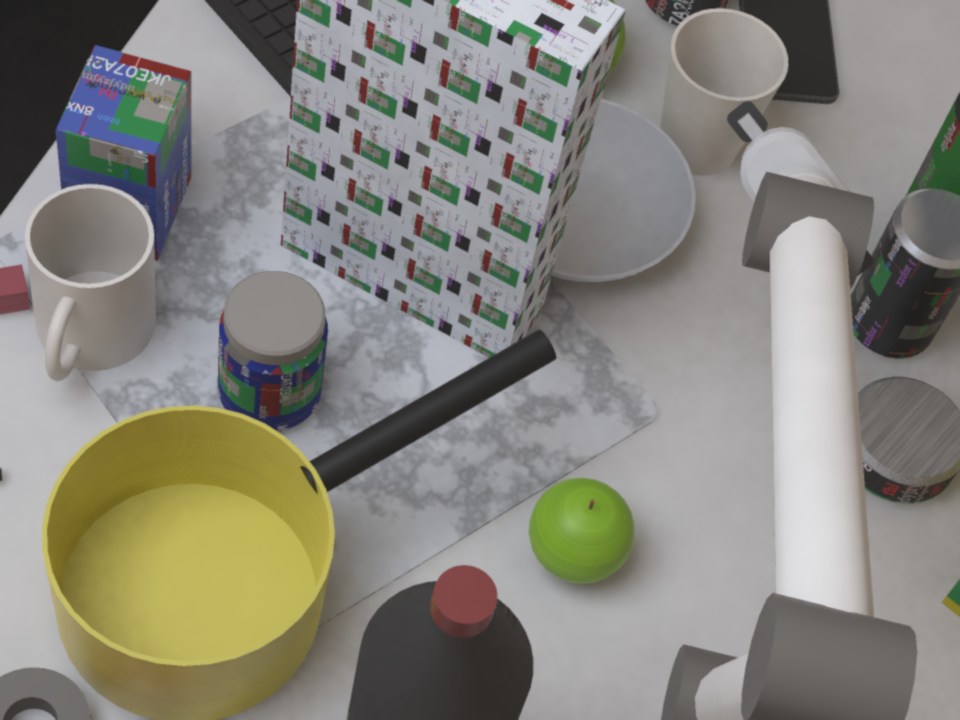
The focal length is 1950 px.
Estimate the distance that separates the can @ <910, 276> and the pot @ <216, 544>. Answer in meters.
0.49
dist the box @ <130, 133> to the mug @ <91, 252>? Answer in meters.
0.10
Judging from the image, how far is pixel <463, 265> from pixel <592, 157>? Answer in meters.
0.21
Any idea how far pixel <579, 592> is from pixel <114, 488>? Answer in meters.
0.30
